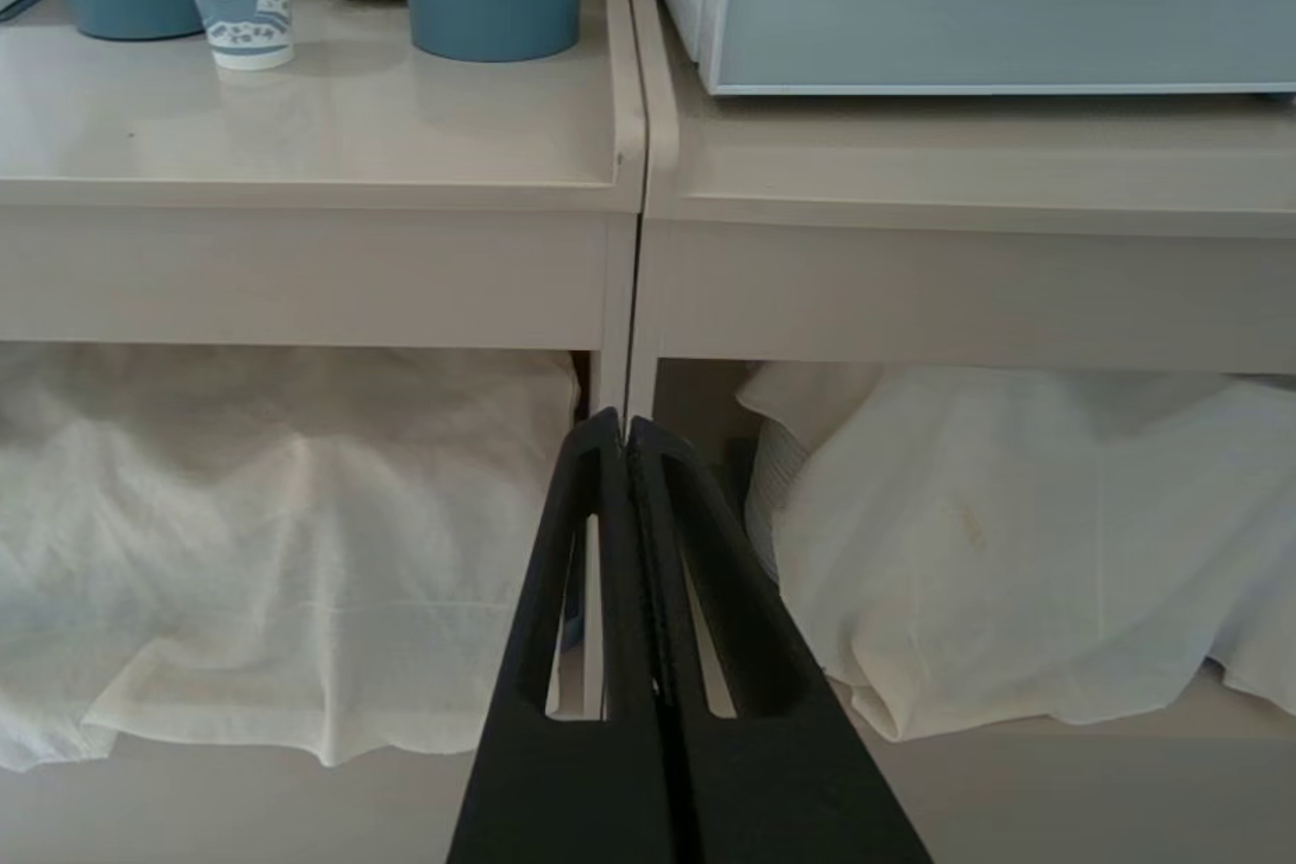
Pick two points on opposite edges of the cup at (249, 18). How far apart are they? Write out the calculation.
Physical size ≈ 5.3 cm
Edges: (203, 21), (290, 16)
Size in pixels = √((290 − 203)² + (21 − 16)²) = 87 px
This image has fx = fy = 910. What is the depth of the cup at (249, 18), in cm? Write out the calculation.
Depth = focal length × physical size ÷ size in pixels = 910 × 5.3 ÷ 87 = 55.4 cm
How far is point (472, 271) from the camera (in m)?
0.491
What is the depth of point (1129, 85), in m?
0.518
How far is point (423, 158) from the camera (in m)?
0.478
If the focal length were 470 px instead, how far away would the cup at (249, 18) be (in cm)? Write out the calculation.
Depth = focal length × physical size ÷ size in pixels = 470 × 5.3 ÷ 87 = 28.6 cm
